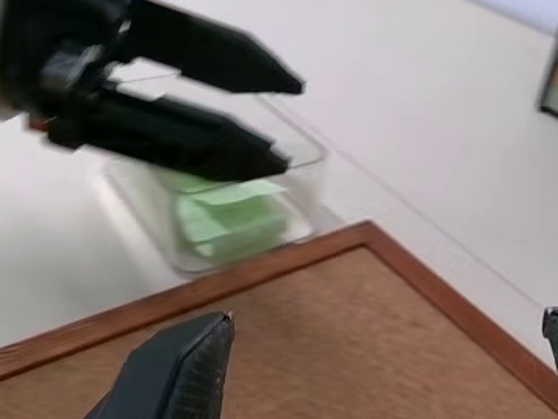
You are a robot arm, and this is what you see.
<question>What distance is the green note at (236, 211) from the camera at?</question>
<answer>34.5 cm</answer>
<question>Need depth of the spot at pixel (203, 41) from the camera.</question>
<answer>25.8 cm</answer>
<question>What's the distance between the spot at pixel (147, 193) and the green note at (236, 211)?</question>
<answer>5.3 cm</answer>
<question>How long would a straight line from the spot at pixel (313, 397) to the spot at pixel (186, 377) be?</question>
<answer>19.1 cm</answer>
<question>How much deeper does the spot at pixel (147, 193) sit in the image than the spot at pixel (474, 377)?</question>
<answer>9.0 cm</answer>
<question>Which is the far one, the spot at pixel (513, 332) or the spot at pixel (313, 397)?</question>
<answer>The spot at pixel (513, 332)</answer>
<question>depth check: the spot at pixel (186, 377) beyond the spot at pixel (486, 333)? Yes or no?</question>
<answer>No</answer>
